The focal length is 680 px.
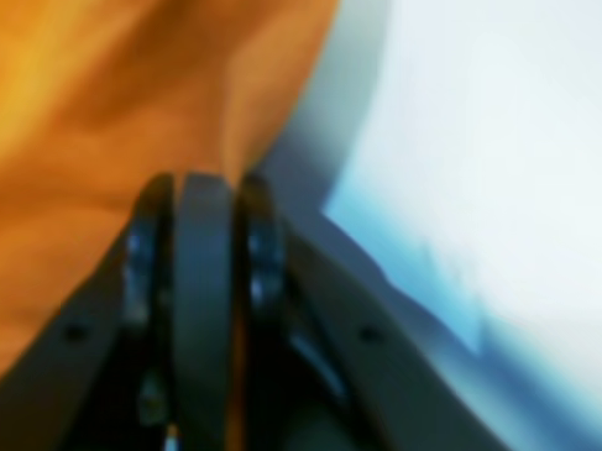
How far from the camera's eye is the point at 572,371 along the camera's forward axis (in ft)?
0.41

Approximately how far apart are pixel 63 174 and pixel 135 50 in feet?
0.09

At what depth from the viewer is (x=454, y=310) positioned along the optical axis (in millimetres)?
128

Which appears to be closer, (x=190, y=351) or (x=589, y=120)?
(x=190, y=351)

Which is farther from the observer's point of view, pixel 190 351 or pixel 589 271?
pixel 589 271

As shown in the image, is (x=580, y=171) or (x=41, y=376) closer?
(x=41, y=376)

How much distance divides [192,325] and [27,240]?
6.6 cm

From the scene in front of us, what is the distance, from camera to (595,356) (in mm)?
122

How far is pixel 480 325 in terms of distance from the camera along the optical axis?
0.13 meters

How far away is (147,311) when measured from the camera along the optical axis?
87mm

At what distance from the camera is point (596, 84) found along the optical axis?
120 millimetres

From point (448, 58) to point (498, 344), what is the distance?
0.05 meters

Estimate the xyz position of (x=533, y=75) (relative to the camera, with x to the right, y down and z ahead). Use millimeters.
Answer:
(38, -25, 122)

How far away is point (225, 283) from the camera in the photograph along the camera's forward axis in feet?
0.29

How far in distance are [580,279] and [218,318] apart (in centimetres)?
6.8

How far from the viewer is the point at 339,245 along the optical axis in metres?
0.13

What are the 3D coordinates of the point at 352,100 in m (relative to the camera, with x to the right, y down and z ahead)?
(0.009, -0.023, 0.129)

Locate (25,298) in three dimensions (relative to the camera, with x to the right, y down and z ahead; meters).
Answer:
(-0.058, 0.015, 0.137)

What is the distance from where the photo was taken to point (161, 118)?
0.426 feet

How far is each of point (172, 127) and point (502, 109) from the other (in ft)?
0.19

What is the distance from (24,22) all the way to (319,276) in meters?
0.08
